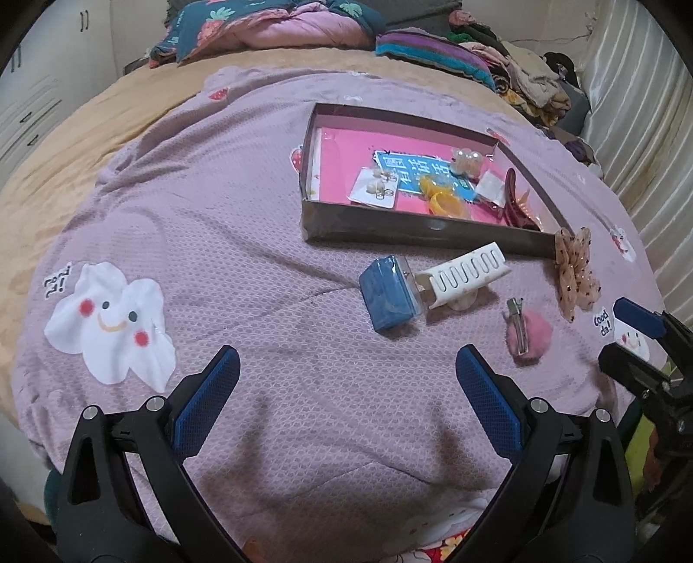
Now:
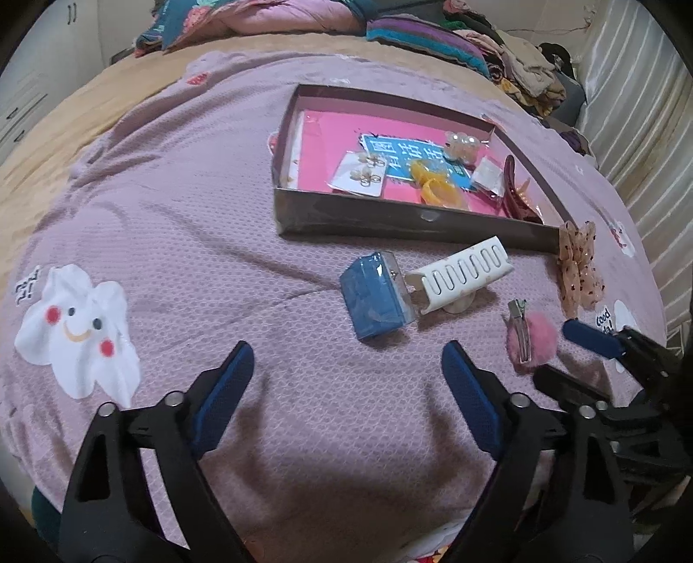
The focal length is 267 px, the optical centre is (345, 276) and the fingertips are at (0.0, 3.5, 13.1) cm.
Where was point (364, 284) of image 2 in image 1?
[380, 281]
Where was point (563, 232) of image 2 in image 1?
[559, 238]
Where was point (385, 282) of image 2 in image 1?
[398, 280]
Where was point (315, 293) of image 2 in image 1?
[338, 291]
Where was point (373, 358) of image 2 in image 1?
[388, 347]
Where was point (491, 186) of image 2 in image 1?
[493, 197]
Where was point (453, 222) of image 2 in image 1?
[457, 231]
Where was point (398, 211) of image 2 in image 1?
[409, 221]
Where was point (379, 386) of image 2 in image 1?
[393, 370]
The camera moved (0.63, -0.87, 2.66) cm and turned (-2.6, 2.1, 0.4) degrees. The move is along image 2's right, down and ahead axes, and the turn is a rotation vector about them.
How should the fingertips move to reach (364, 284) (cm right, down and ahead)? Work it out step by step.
In image 1: (380, 281)
Lens distortion: too large to triangulate
Estimated depth ≈ 14.1 cm
Right of the camera = (x − centre x) × depth ÷ focal length = (364 − 345) × 14.1 ÷ 267 = 1.0 cm
Down from the camera = (y − centre y) × depth ÷ focal length = (284 − 276) × 14.1 ÷ 267 = 0.4 cm
From the fingertips = (right, down, depth) − fingertips = (1.0, 0.4, 14.1) − (0.0, 3.5, 13.1) = (1.0, -3.1, 1.0) cm
If I closed now, would that point be between the fingertips? no
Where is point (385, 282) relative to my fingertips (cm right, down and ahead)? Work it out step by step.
In image 1: (398, 280)
Lens distortion: small
Without the rotation = (398, 280) rotated by (2.6, -2.1, -0.4) degrees = (388, 268)
Parallax in y = 268 − 282 = -14 px
Pixels from centre = 268 − 276 = -8 px
Depth = (focal length × move down − pixels from centre × move ahead) ÷ parallax = (267 × (-0.87) − (-8) × 2.66) ÷ (-14) = (-232.29 − (-21.28)) ÷ (-14) = -211.01 ÷ (-14) = 15.1 cm
Right of the camera = (x − centre x) × depth ÷ focal length = (385 − 345) × 15.1 ÷ 267 = 2.3 cm
Down from the camera = (y − centre y) × depth ÷ focal length = (282 − 276) × 15.1 ÷ 267 = 0.3 cm
From the fingertips = (right, down, depth) − fingertips = (2.3, 0.3, 15.1) − (0.0, 3.5, 13.1) = (2.3, -3.2, 2.0) cm
If I closed now, would that point be between the fingertips? no
